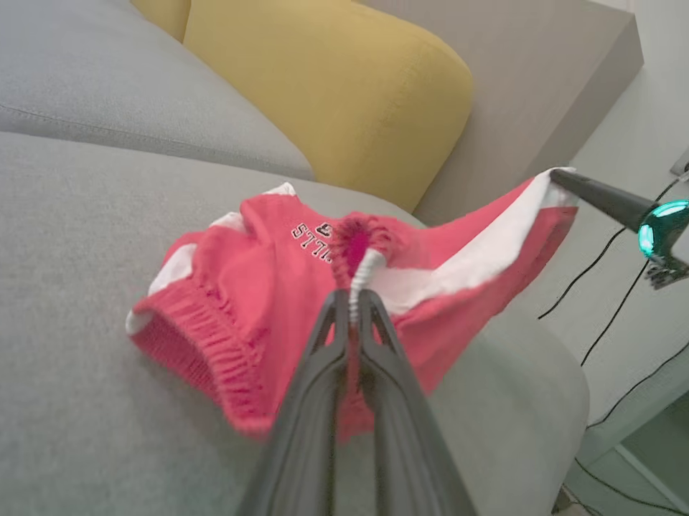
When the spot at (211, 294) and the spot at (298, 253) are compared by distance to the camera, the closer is the spot at (211, 294).
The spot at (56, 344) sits 0.160 m from the camera.
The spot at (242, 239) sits 0.204 m from the camera.
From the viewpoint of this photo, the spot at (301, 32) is 0.840 m away.
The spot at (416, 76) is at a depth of 0.737 m.
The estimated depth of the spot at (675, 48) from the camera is 0.805 m.
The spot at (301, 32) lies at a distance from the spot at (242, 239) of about 0.823 m.
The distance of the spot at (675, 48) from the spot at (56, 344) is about 1.257 m.
